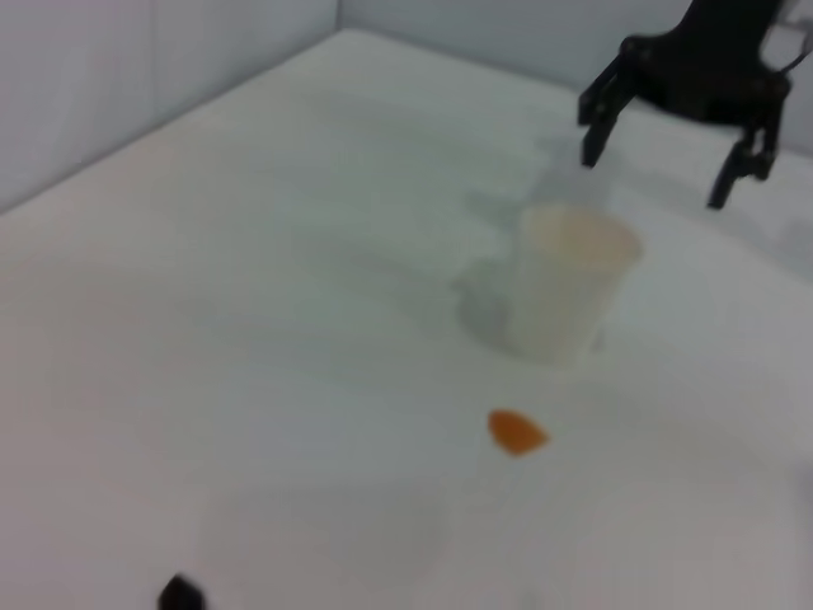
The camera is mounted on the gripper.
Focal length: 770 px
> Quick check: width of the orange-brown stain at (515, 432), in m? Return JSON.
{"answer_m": 0.030}
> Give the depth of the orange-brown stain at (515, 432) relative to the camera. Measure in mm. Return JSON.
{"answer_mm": 412}
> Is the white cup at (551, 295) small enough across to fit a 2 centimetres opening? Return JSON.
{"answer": false}
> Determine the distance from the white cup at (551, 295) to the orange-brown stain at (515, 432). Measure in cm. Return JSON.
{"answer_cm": 7.9}
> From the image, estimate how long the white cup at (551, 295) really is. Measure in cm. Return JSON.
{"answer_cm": 9.5}
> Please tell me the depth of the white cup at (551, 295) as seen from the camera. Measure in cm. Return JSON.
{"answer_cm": 42.9}
